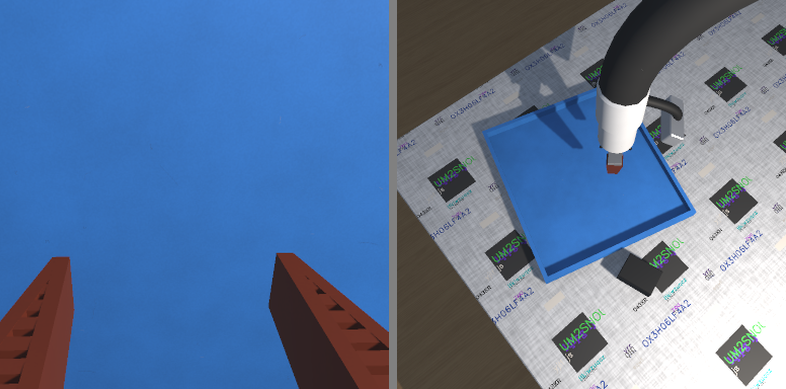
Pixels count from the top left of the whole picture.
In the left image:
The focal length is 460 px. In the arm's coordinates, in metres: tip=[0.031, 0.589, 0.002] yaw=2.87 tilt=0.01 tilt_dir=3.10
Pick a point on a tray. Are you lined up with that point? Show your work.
Tray: at (136, 182)
Going straight down, the gripper lands at: (156, 184)
Offset right in the picture ≈ -0.008 m
Offset up in the picture ≈ 0.001 m
Picture right, in the arm's axes = (cos(yaw), sin(yaw)) = (cos(2.87), sin(2.87)) = (-0.963, 0.268)
Picture up, in the arm's axes = (-sin(yaw), cos(yaw)) = (-0.268, -0.963)
Move = offset right × picture right + offset up × picture up = -0.008 × (-0.963, 0.268) + 0.001 × (-0.268, -0.963) = (0.007, -0.003) m
Target = tip + move = (0.031, 0.589) + (0.007, -0.003) = (0.038, 0.586) m
Distance to move = √(0.007² + (-0.003)²) = 0.008 m
Lined up (within 0.02 m)? 0.008 < 0.02, so yes
